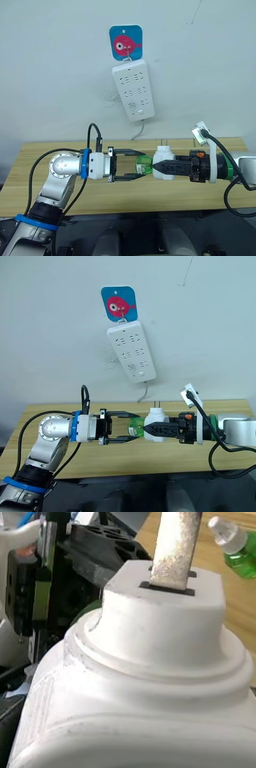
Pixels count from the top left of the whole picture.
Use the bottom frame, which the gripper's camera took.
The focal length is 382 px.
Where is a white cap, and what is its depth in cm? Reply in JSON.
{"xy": [227, 532], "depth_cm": 38.2}
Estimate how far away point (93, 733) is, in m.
0.061
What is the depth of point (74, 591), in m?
0.183
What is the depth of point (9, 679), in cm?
29.1
